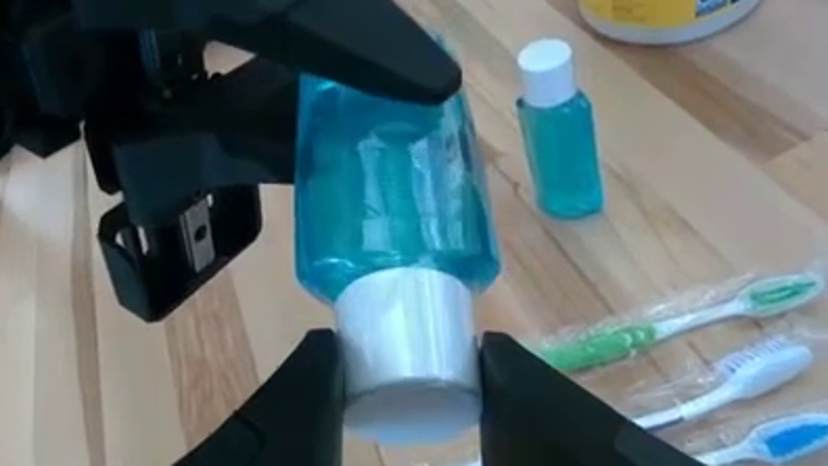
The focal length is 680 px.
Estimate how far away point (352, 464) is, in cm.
30.0
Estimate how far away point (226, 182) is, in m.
0.167
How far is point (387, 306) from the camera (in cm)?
10.2
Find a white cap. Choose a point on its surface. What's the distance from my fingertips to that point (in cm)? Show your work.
Where the fingertips would meet: at (411, 360), depth ≈ 10.9 cm
White cap: at (406, 352), depth ≈ 9.7 cm
Ahead = object depth - fingertip depth = 9.7 - 10.9 = -1.2 cm
Right of the fingertips ≈ -0.2 cm
Down from the fingertips ≈ -0.3 cm
Distance = √(ahead² + right² + down²) = √((-1.2)² + (-0.2)² + (-0.3)²) = 1.3 cm
